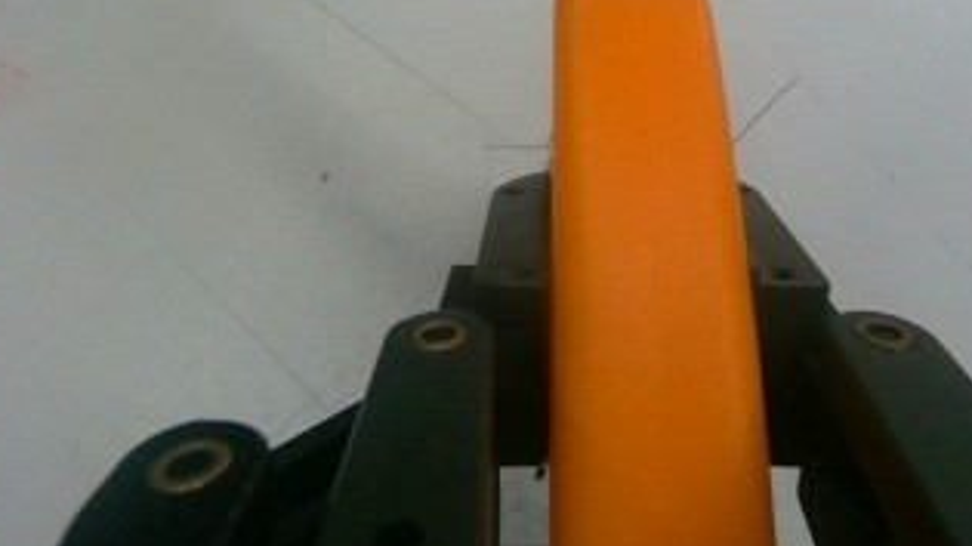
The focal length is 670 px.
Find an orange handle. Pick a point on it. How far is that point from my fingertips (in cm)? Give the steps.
Where the fingertips would meet: pixel (613, 229), depth ≈ 11.2 cm
Orange handle: pixel (658, 417), depth ≈ 7.0 cm
Forward = object depth - fingertip depth = 7.0 - 11.2 = -4.2 cm
Right of the fingertips ≈ 0.1 cm
Down from the fingertips ≈ 1.7 cm
Total distance = sqrt(forward^2 + right^2 + down^2) = sqrt((-4.2)^2 + 0.1^2 + 1.7^2) = 4.5 cm
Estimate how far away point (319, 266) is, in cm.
18.6
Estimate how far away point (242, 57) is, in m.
0.226
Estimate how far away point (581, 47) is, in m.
0.095
